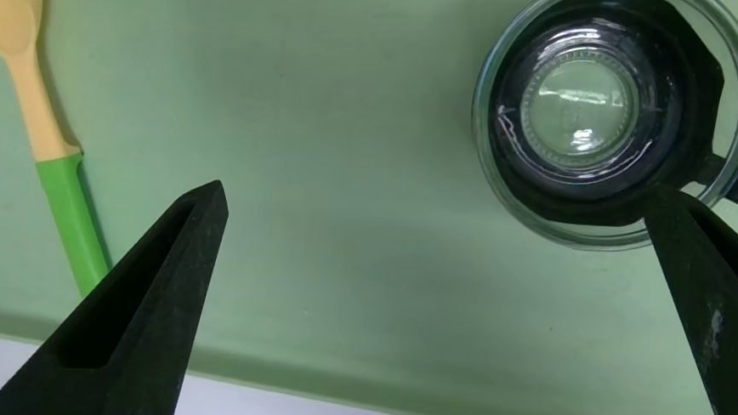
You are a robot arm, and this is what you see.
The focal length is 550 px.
Operator: how far away is the point at <92, 32> from the camera in this shot
Report lengths in inches. Leave out the unit.
Robot: 8.8
Operator: how far away is the point at <441, 301> from the camera in this shot
Report lengths in inches. Leave out the unit.
Robot: 8.8
Operator: how far away is the point at <173, 310> from the camera in this shot
Report lengths in inches. Leave out the unit.
Robot: 3.6
